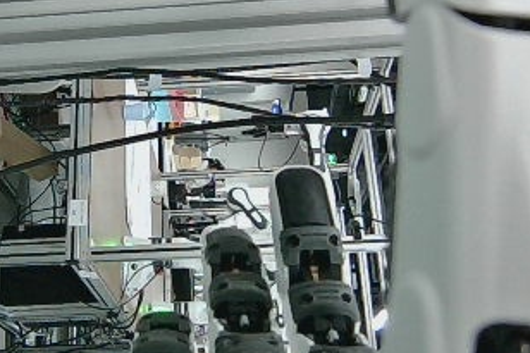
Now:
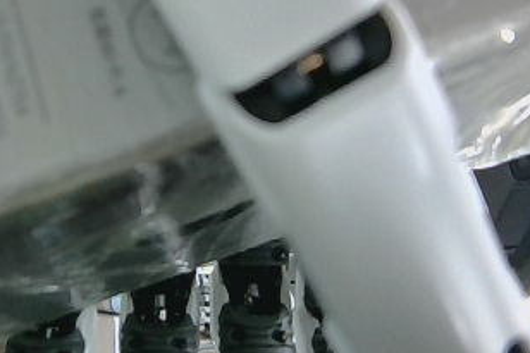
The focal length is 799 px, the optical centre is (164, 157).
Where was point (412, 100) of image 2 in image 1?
moved
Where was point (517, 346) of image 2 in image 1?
on the gripper
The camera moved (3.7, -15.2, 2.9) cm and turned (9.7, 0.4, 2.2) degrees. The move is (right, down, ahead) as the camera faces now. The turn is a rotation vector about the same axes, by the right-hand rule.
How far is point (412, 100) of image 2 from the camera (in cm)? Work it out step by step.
In image 1: it moved, so can't triangulate
Depth by eye ≈ 7.7 cm
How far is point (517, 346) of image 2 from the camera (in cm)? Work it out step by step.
In image 1: it moves with the camera, so can't triangulate
Depth by eye ≈ 7.8 cm
